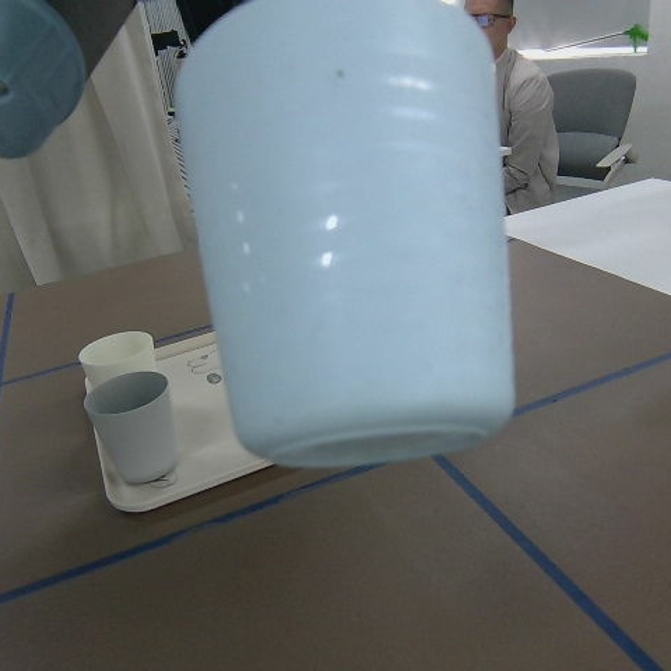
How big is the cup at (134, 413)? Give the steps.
Physical size ≈ 10.2 cm
Edges: (117, 376), (163, 475)
Apparent size = sqrt((163 - 117)^2 + (475 - 376)^2) = 109 px
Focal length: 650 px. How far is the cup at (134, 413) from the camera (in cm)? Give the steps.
Distance = focal length * physical size / apparent size = 650 * 10.2 / 109 = 60.8 cm
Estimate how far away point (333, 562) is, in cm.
47.9
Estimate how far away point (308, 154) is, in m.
0.147
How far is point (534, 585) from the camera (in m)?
0.434
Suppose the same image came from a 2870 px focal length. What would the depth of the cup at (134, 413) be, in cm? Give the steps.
Distance = focal length * physical size / apparent size = 2870 * 10.2 / 109 = 268.6 cm
